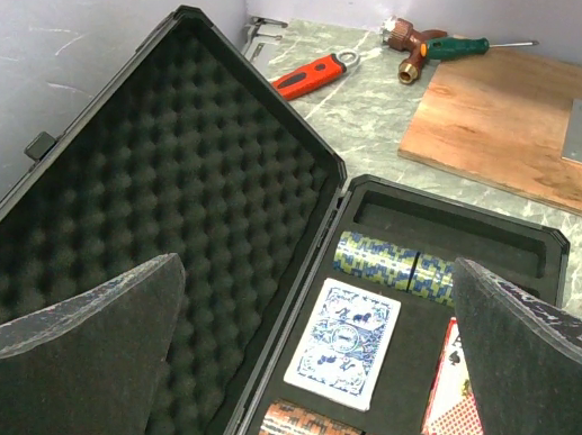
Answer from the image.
**Question:** width of the blue-backed card deck at (345, 340)?
**Answer:** 6.4 centimetres.

**Question:** How long is the blue-backed card deck at (345, 340) in actual size?
**Answer:** 9.0 centimetres.

**Question:** Depth to the blue-backed card deck at (345, 340), please.
**Answer:** 38.2 centimetres.

